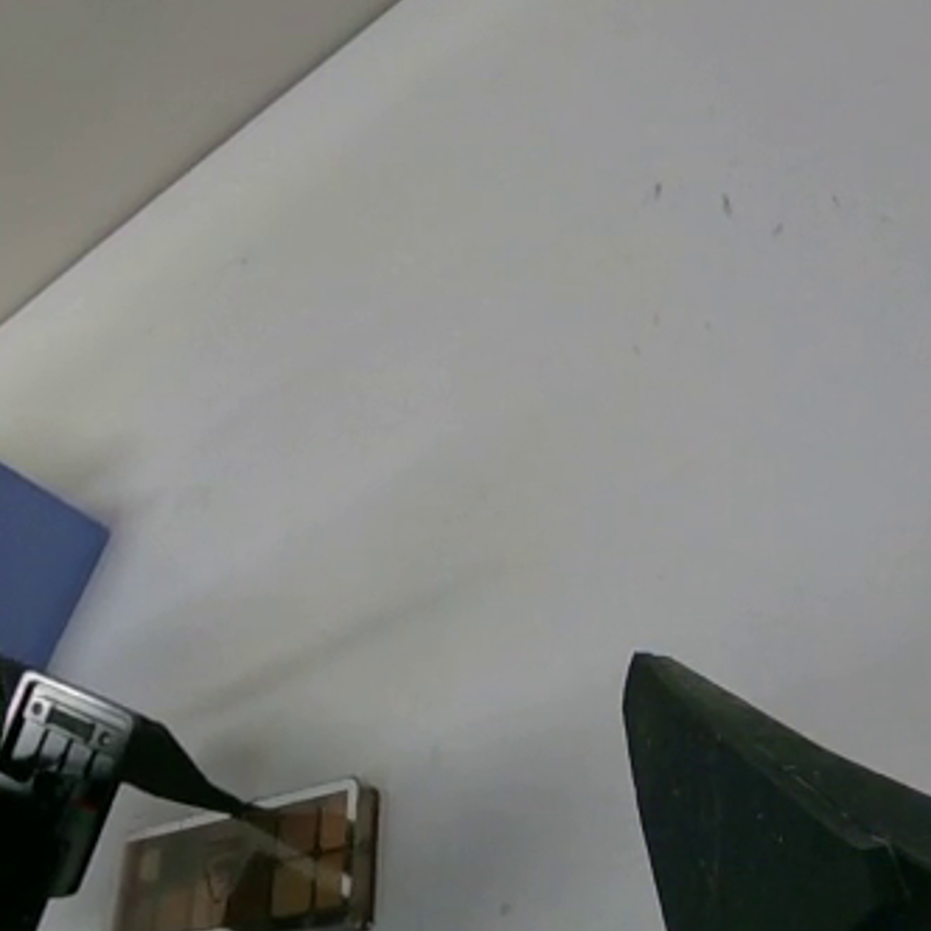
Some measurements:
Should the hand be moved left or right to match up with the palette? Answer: left
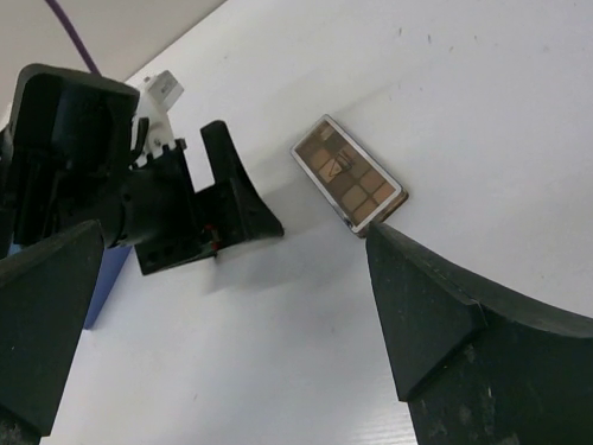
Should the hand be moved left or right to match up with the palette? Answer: right
